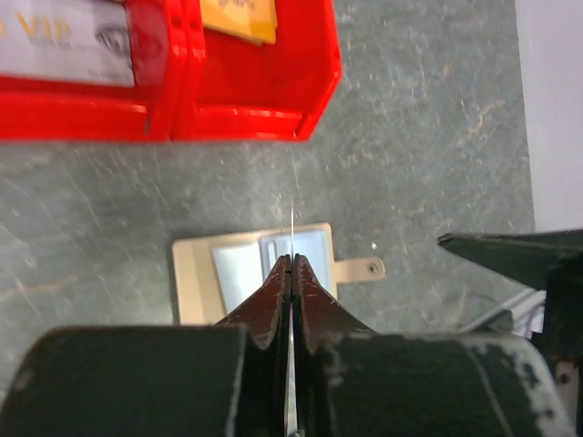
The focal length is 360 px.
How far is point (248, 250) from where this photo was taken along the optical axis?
30.0 centimetres

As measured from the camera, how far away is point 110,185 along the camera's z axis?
24.4cm

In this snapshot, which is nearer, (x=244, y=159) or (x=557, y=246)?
(x=557, y=246)

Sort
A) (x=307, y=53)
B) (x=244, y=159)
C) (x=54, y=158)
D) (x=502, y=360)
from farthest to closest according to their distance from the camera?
(x=244, y=159) → (x=307, y=53) → (x=54, y=158) → (x=502, y=360)

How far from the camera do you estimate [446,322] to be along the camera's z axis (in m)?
0.488

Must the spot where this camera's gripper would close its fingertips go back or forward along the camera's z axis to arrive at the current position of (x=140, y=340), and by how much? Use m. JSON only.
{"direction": "back", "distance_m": 0.115}

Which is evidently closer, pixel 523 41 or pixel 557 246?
pixel 557 246

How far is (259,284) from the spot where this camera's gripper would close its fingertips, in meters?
0.162

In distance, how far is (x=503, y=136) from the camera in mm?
609

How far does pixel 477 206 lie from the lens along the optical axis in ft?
1.795

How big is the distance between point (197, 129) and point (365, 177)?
8.36 inches

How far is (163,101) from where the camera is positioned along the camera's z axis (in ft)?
0.705

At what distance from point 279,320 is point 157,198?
20.7 cm

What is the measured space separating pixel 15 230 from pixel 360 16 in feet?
1.264

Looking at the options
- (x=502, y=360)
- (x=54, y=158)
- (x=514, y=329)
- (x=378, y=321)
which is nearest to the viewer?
(x=502, y=360)

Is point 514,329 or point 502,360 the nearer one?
point 502,360

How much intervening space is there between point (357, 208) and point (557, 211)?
0.517 m

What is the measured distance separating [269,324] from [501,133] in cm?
65.6

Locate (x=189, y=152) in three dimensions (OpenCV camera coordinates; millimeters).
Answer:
(-83, -52, 278)

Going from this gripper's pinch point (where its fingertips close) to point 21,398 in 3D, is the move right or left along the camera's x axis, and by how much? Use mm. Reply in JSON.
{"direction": "left", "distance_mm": 22}

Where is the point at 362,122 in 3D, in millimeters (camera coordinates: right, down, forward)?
(72, -108, 396)

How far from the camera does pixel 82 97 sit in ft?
0.643

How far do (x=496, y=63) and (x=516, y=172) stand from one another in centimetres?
19.3

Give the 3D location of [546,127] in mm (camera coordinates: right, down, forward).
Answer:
(469, -173, 665)

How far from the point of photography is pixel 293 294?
0.105m

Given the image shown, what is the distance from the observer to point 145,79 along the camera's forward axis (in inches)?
9.08

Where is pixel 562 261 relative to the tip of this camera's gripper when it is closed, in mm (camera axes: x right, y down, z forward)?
(135, 2, 28)
